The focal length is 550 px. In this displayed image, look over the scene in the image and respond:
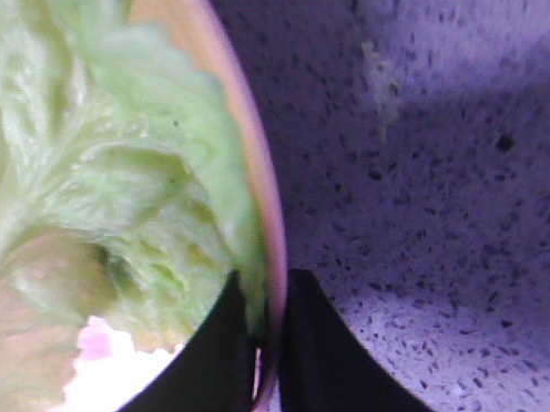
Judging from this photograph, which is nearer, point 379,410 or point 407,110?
point 379,410

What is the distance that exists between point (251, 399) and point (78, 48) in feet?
0.214

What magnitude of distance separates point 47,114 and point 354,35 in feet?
0.235

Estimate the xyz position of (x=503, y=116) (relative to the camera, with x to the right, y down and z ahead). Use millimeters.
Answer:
(52, -20, 124)

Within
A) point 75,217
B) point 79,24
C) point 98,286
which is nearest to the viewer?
point 79,24

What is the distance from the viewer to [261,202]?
0.361 feet

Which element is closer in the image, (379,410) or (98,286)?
(379,410)

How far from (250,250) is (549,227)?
70mm

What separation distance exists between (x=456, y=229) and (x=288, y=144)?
1.83 inches

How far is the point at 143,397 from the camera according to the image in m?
0.073

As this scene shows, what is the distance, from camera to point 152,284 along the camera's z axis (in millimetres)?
137

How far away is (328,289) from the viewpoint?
0.487 feet

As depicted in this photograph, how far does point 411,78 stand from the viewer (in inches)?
5.02

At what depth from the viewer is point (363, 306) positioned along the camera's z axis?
14.7 centimetres

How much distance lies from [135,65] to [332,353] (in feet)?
0.187

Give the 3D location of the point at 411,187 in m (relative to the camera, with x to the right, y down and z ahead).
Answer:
(0.033, -0.004, 0.134)

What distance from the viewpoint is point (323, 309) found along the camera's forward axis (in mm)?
99

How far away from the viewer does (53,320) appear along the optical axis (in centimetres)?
14.2

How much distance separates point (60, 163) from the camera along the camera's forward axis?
108 millimetres

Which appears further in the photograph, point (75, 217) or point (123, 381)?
point (123, 381)

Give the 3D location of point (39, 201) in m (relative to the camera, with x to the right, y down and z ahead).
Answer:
(-0.048, -0.001, 0.112)

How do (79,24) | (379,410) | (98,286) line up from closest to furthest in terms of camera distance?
(379,410), (79,24), (98,286)
